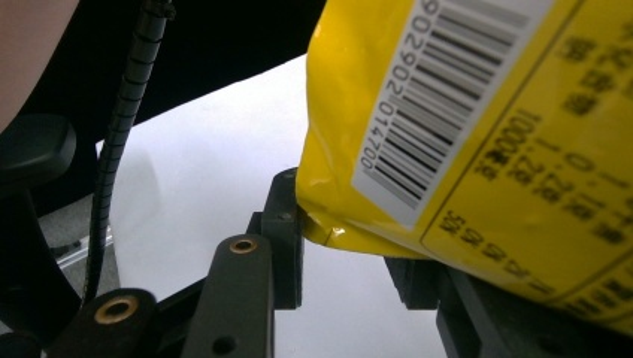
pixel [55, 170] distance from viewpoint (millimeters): 254
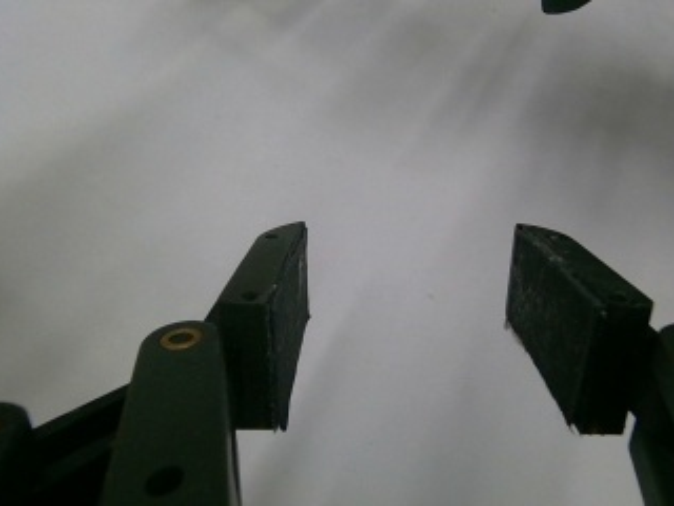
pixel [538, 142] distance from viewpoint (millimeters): 260
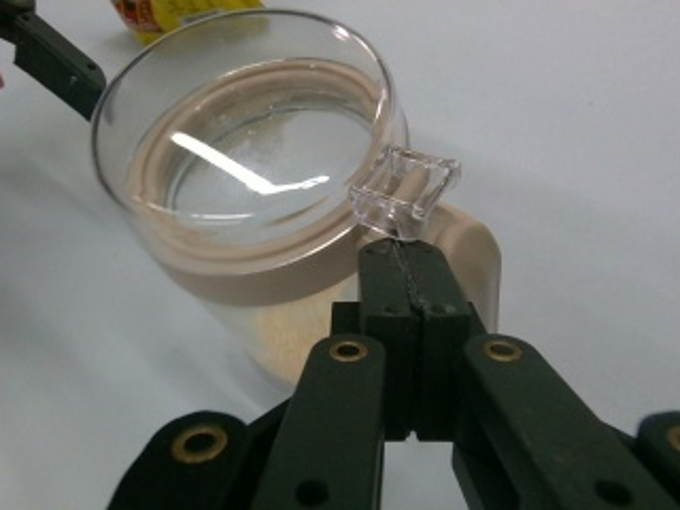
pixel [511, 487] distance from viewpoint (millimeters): 60
